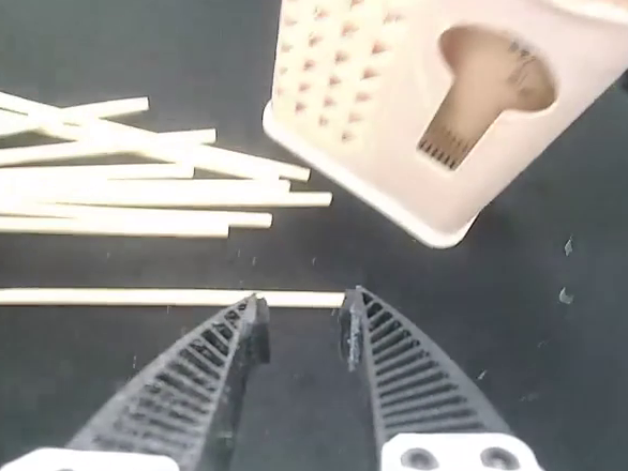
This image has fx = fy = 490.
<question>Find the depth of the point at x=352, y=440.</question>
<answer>0.225 m</answer>
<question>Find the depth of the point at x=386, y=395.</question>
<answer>0.093 m</answer>
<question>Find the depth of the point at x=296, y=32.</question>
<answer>0.225 m</answer>
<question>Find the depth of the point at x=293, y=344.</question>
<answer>0.240 m</answer>
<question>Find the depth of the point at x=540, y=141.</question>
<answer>0.201 m</answer>
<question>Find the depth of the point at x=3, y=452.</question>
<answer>0.200 m</answer>
